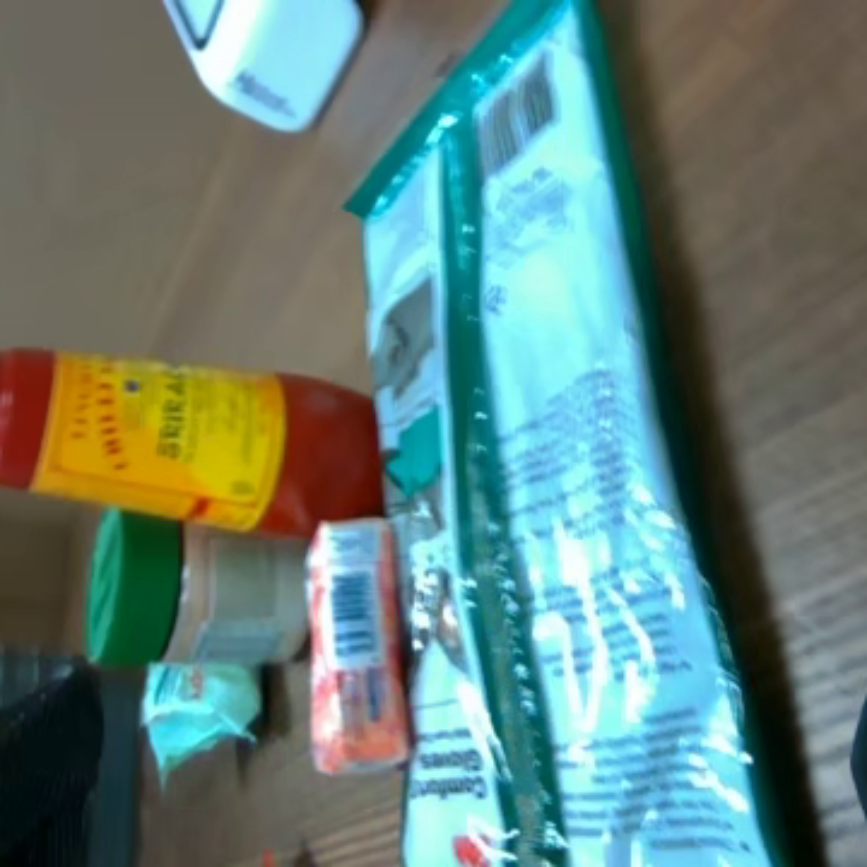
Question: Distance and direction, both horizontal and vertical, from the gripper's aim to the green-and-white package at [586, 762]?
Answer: Right: 24 mm / down: 69 mm.

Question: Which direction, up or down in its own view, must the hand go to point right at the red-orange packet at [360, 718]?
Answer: Down.

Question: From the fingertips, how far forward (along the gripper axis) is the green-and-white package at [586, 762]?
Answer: About 56 mm.

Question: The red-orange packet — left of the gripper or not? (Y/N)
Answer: Y.

